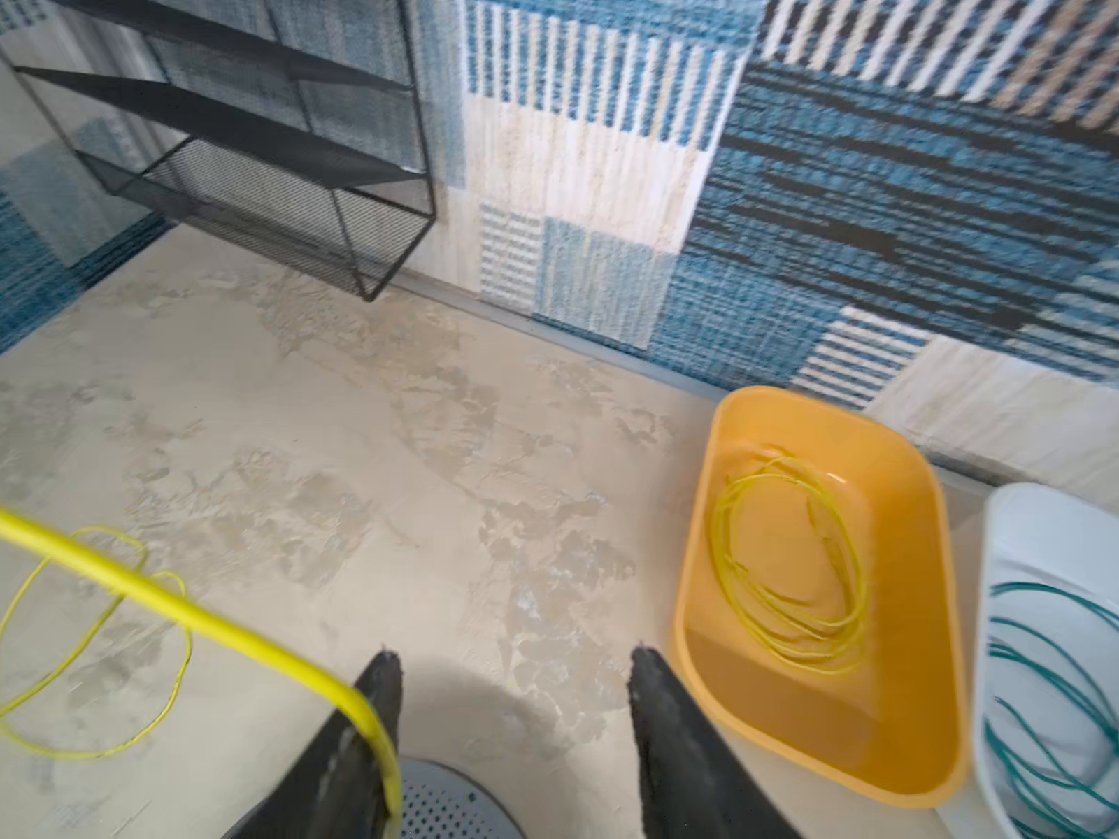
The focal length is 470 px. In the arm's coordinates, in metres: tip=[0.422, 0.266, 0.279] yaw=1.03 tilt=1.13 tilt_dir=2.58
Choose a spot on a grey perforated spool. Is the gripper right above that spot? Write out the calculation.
Grey perforated spool: pixel (452, 808)
Spot straight below the gripper: (497, 770)
Offset right in the image ≈ -0.023 m
Offset up in the image ≈ -0.018 m
Image right, in the arm's axes = (cos(yaw), sin(yaw)) = (cos(1.03), sin(1.03)) = (0.515, 0.857)
Image up, in the arm's axes = (-sin(yaw), cos(yaw)) = (-0.857, 0.515)
Move = offset right * image right + offset up * image up = -0.023 * (0.515, 0.857) + (-0.018) * (-0.857, 0.515) = (0.004, -0.029) m
New position = tip + move = (0.422, 0.266) + (0.004, -0.029) = (0.426, 0.237) m
Distance to move = sqrt(0.004^2 + (-0.029)^2) = 0.029 m
Lined up (within 0.02 m)? 0.029 >= 0.02, so no
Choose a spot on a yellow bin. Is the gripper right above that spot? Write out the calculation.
Yellow bin: pixel (871, 723)
Spot straight below the gripper: (497, 770)
Offset right in the image ≈ 0.246 m
Offset up in the image ≈ 0.022 m
Image right, in the arm's axes = (cos(yaw), sin(yaw)) = (cos(1.03), sin(1.03)) = (0.515, 0.857)
Image up, in the arm's axes = (-sin(yaw), cos(yaw)) = (-0.857, 0.515)
Move = offset right * image right + offset up * image up = 0.246 * (0.515, 0.857) + 0.022 * (-0.857, 0.515) = (0.108, 0.222) m
New position = tip + move = (0.422, 0.266) + (0.108, 0.222) = (0.530, 0.488) m
Distance to move = sqrt(0.108^2 + 0.222^2) = 0.247 m
Lined up (within 0.02 m)? 0.247 >= 0.02, so no
